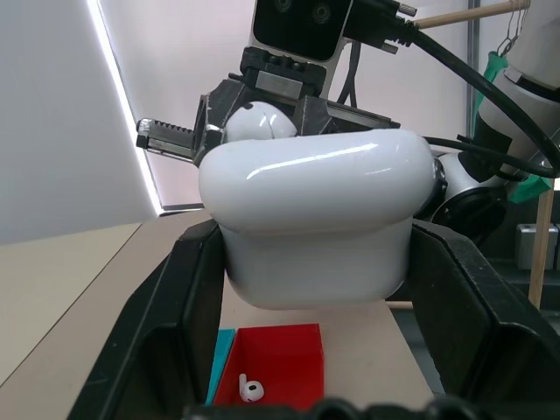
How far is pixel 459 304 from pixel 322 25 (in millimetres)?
132

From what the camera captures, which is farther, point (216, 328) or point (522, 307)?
point (216, 328)

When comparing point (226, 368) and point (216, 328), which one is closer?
point (216, 328)

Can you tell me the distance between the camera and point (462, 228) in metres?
0.293

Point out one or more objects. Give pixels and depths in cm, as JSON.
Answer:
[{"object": "white case", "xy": [315, 215], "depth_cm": 7.7}]

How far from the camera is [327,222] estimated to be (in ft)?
0.256

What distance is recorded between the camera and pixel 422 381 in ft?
0.825

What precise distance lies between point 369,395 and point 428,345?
199 millimetres

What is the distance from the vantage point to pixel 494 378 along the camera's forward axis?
63 millimetres

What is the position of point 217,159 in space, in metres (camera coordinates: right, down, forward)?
(-0.014, -0.012, 0.077)

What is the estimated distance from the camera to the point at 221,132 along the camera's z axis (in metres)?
0.108

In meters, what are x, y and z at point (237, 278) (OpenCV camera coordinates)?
(-0.012, 0.019, 0.096)

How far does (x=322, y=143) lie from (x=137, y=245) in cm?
59.5

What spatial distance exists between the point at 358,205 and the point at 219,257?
39mm

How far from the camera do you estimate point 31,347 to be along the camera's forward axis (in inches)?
14.74

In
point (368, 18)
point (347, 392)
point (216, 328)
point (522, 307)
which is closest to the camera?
point (522, 307)

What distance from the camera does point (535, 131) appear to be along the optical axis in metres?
0.205

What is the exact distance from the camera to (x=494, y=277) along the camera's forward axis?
66 mm
